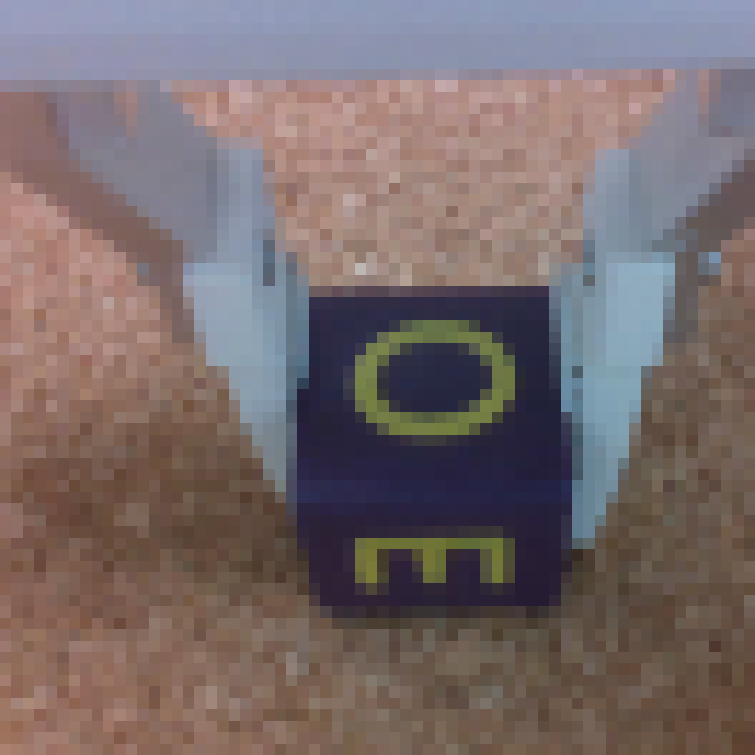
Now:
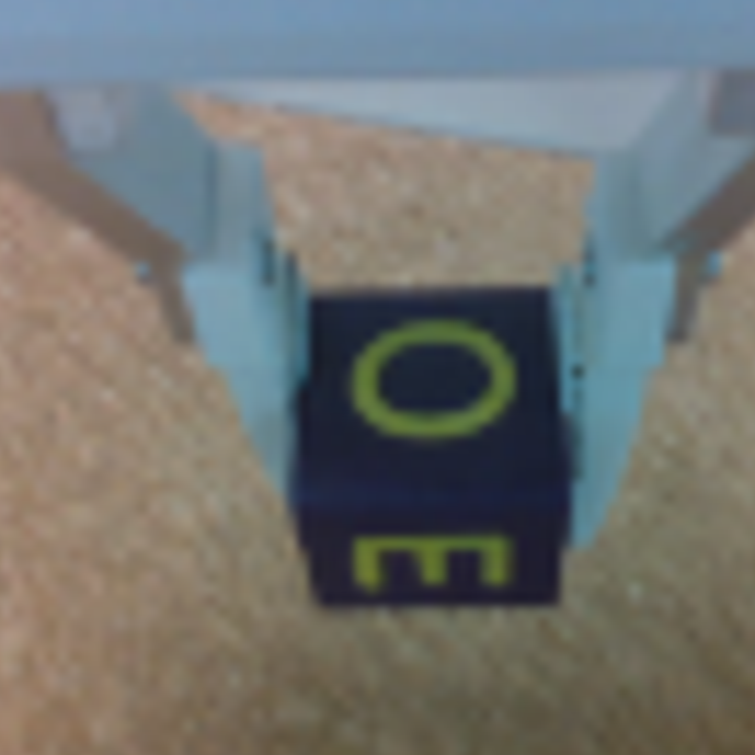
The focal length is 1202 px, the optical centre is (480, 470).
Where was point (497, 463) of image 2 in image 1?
moved
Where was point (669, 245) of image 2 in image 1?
moved
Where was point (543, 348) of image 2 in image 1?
moved
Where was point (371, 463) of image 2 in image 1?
moved
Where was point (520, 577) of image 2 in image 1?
moved
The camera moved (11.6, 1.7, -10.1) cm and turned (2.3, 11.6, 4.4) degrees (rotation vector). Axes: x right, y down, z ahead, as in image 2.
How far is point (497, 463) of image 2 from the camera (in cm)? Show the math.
In image 1: it moved, so can't triangulate
Depth by eye ≈ 16.1 cm
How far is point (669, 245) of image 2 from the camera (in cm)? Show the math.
In image 1: it moved, so can't triangulate
Depth by eye ≈ 13.6 cm
